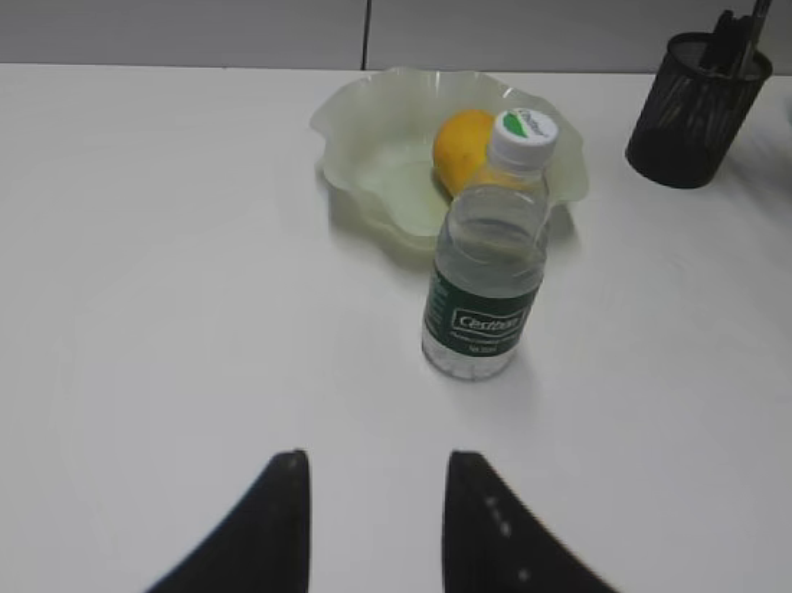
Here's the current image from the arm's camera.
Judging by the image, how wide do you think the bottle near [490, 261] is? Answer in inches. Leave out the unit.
2

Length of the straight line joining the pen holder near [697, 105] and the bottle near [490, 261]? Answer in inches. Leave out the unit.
12

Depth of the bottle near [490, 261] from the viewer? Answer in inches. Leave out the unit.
15

